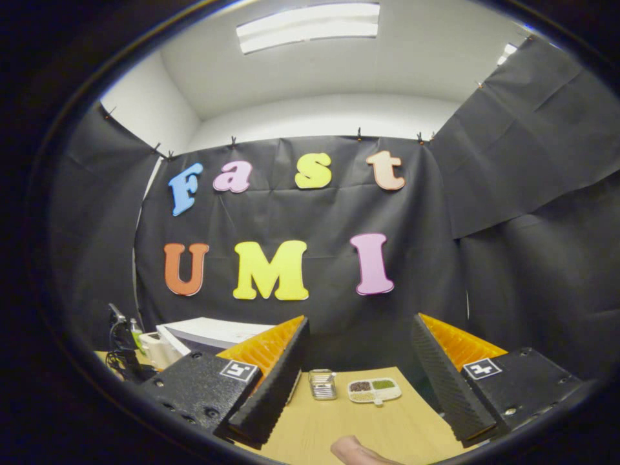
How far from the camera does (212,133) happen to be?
5.705 ft

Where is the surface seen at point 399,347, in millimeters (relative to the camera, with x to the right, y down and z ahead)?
(388, 615, 770)

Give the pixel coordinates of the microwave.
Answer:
(213,332)

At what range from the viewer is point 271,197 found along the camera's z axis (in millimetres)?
1069

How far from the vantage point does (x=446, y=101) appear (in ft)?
5.060

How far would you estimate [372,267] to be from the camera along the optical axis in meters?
0.889

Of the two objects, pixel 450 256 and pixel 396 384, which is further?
pixel 450 256

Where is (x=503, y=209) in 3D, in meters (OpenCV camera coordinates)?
(0.744, -0.113, 0.548)

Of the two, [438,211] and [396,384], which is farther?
[438,211]

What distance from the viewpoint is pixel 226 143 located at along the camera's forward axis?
4.144 feet

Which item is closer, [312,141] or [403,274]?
[403,274]

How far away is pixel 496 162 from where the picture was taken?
0.556 m

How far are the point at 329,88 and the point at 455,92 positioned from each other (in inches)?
56.39

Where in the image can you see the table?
(326, 426)

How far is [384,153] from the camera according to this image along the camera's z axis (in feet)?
3.589

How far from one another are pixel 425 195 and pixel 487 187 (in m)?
0.375

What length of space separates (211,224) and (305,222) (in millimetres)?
513

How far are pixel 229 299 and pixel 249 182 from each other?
697 millimetres

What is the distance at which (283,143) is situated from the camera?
1.181 meters
